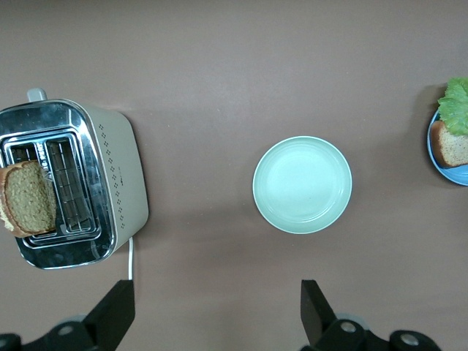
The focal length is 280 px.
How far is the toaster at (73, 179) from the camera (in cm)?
40.8
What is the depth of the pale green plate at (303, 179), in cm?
56.3
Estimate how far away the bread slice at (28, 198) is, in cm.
40.1
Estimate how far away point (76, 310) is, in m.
0.63
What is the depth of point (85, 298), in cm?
62.8
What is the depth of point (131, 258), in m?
0.61
